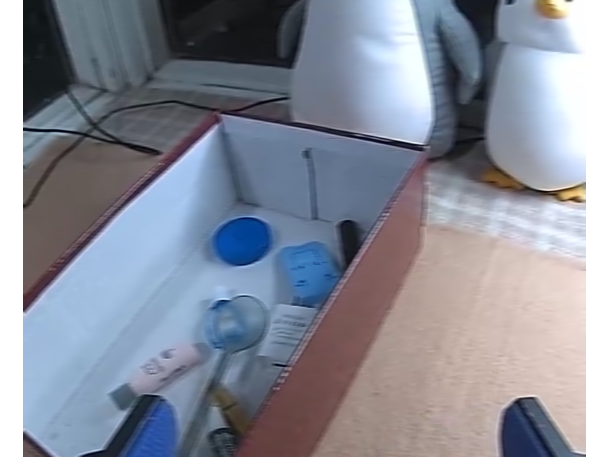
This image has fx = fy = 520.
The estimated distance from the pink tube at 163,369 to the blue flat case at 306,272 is 5 in.
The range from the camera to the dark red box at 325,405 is 12 in.
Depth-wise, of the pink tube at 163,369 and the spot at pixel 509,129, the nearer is the pink tube at 163,369.
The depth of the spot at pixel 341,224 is 18 in.
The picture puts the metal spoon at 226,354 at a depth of 14 in.
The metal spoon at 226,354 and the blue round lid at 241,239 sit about 5 in from each other.
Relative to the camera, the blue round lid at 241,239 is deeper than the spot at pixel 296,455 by 7 in.
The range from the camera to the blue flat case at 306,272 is 16 in.
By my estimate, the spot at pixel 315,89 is 20 in from the camera.
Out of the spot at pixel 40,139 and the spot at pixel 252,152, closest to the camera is the spot at pixel 252,152.
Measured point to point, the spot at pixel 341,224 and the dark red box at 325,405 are 7 in apart.
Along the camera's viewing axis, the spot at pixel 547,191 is 19 in out.
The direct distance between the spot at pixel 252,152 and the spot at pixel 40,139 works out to 16 in.
